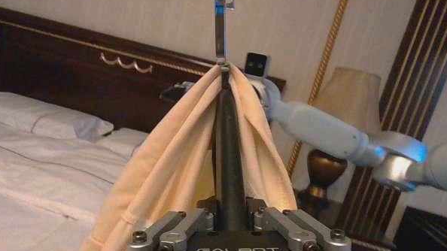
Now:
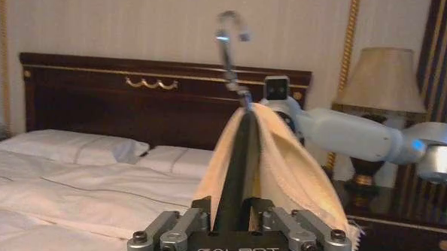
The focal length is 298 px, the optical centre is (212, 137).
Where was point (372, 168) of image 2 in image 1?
[328, 180]
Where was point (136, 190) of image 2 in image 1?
[91, 169]
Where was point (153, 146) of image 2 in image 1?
[117, 127]
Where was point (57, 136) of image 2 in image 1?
[16, 101]
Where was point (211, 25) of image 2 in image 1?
[196, 16]
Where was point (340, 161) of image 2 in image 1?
[298, 171]
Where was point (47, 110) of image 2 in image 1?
[10, 71]
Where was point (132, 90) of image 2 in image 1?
[105, 67]
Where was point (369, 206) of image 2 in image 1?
[317, 217]
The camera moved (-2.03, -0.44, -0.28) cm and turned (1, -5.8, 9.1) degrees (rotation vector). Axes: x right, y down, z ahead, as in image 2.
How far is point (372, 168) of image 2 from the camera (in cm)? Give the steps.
Match in image 1: (328, 180)
Lens distortion: small
Without the rotation = (328, 180) rotated by (-1, 5.8, -9.1) degrees = (371, 165)
Shift in y = 165 − 168 = -3 px, too small to triangulate
Depth by eye ≈ 151.4 cm
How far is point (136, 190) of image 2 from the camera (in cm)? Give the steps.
Match in image 1: (91, 169)
Lens distortion: small
Without the rotation = (91, 169) rotated by (-1, 5.8, -9.1) degrees = (131, 189)
Shift in x = 131 − 136 = -5 px, too small to triangulate
Depth by eye ≈ 111.3 cm
